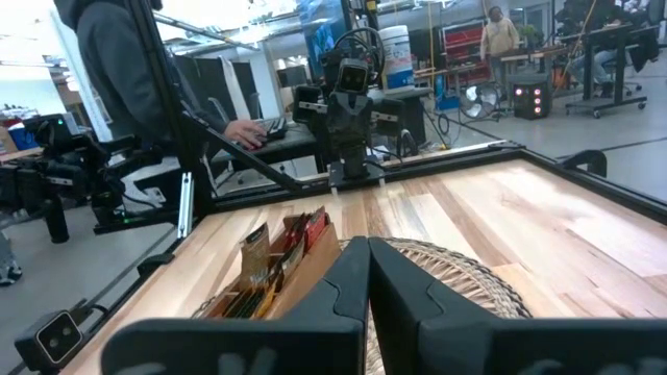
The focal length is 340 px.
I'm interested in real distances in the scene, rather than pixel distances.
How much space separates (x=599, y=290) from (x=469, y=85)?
479.4 cm

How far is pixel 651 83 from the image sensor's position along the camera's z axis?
4.304 m

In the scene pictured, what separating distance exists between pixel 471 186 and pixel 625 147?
3.434m

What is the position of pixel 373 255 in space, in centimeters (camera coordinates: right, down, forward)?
(1.0, 1.8, 9.1)

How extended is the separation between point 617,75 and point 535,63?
934 mm

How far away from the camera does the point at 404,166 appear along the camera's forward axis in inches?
31.77

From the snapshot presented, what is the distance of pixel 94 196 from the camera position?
2.557ft

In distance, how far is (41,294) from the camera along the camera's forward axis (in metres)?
2.468

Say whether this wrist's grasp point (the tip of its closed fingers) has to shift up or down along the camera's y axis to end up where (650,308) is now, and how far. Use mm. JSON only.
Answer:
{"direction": "down", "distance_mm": 89}

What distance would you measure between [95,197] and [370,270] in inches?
35.42

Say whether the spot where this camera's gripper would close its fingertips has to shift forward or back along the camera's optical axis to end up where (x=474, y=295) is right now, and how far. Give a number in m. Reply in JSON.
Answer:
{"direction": "forward", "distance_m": 0.248}

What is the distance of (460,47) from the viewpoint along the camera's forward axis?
442.4 cm

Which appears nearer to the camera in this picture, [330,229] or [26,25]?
[330,229]

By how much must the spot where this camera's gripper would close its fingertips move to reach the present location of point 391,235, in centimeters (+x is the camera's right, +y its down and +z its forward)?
(7.7, 5.3, 41.4)

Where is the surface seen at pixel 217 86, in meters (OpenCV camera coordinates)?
(-1.402, -1.231, 4.007)

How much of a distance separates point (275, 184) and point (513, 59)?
4690 millimetres

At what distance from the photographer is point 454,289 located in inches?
14.71

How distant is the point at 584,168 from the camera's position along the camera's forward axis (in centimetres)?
59.2

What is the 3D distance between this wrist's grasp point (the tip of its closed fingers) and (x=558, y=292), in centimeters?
33.1

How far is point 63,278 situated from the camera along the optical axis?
8.705ft

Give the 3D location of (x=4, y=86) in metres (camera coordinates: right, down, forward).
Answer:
(-3.682, -1.151, 3.728)

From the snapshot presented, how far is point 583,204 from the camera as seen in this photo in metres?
0.496

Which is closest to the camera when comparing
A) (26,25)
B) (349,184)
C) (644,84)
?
(349,184)

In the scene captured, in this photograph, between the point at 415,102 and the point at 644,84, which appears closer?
the point at 415,102

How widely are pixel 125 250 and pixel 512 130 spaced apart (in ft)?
14.540

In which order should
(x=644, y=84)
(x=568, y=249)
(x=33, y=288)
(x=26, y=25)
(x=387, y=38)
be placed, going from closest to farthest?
1. (x=568, y=249)
2. (x=387, y=38)
3. (x=33, y=288)
4. (x=26, y=25)
5. (x=644, y=84)

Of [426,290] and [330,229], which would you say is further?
[330,229]
